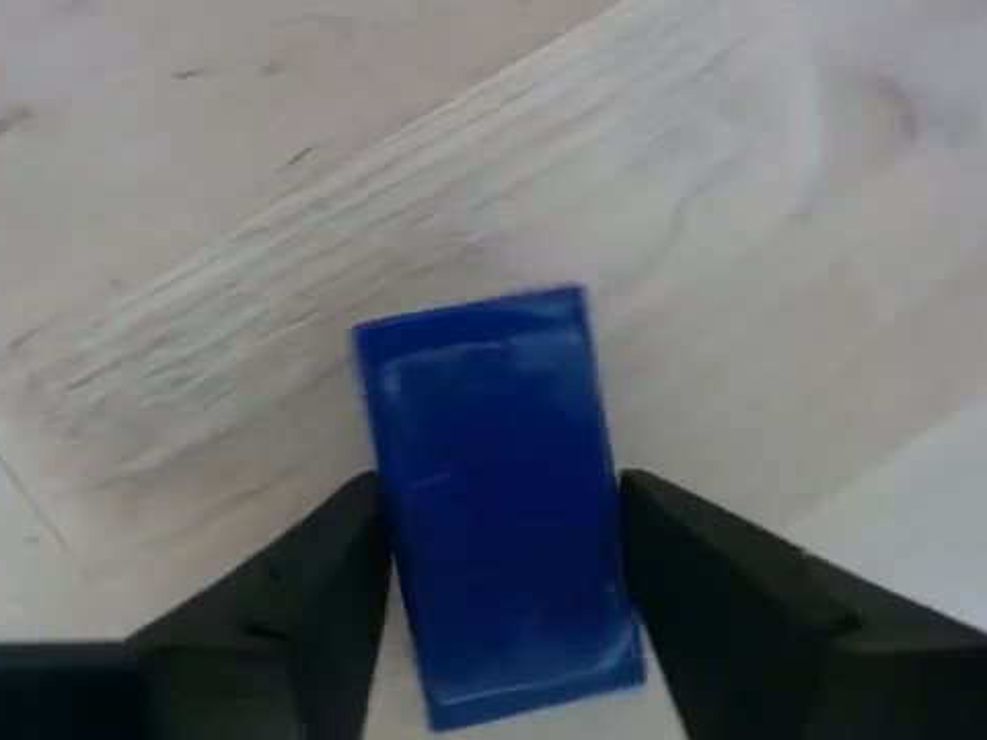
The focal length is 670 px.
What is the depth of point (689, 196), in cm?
9.6
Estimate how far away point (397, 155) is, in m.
0.091
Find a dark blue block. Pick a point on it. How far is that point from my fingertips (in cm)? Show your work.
Where the fingertips would meet: pixel (500, 493), depth ~ 11.0 cm
Dark blue block: pixel (486, 414), depth ~ 8.8 cm
Forward = object depth - fingertip depth = 8.8 - 11.0 = -2.2 cm
Right of the fingertips ~ -0.4 cm
Down from the fingertips ~ -1.4 cm
Total distance = sqrt(forward**2 + right**2 + down**2) = sqrt((-2.2)**2 + (-0.4)**2 + (-1.4)**2) = 2.6 cm
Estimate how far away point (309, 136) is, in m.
0.090
